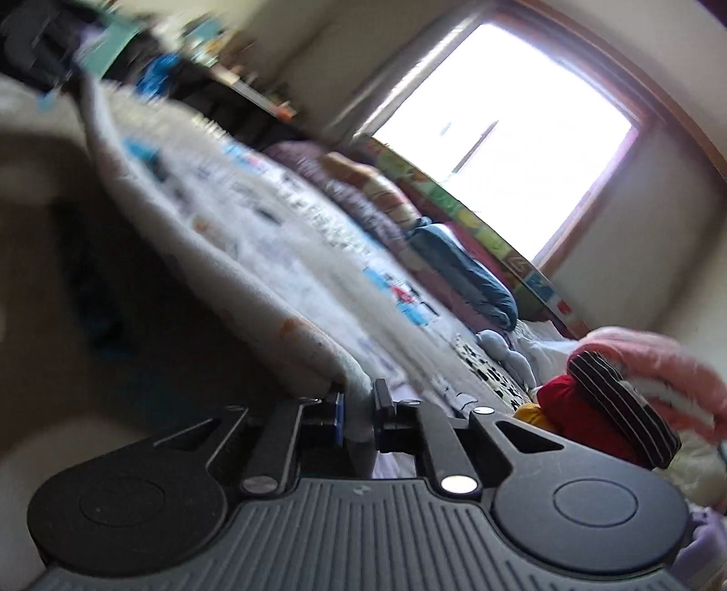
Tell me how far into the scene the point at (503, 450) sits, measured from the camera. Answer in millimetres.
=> The depth is 65mm.
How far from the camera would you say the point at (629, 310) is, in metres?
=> Roughly 1.46m.
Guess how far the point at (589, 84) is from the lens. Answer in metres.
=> Approximately 1.44m.
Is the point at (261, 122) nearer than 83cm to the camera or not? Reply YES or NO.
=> NO.
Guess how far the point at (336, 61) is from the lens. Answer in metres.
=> It's about 1.84m away.
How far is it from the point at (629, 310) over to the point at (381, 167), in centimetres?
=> Around 164cm, point to point.
